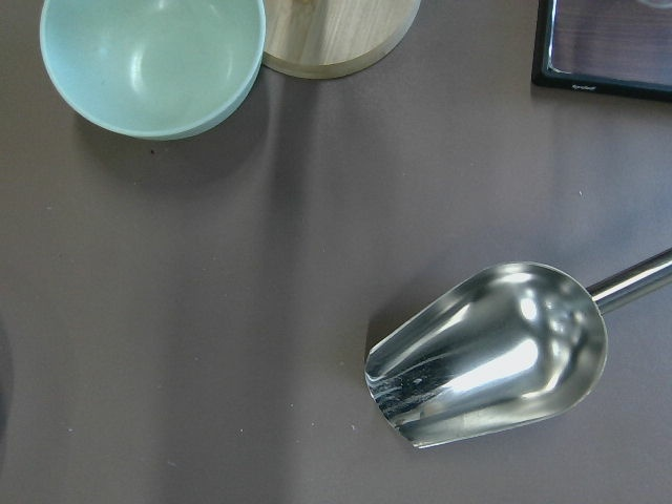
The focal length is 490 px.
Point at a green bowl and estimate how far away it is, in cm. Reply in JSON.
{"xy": [152, 61], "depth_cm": 33.6}
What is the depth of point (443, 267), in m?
0.334
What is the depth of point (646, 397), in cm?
32.8
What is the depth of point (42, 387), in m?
0.326
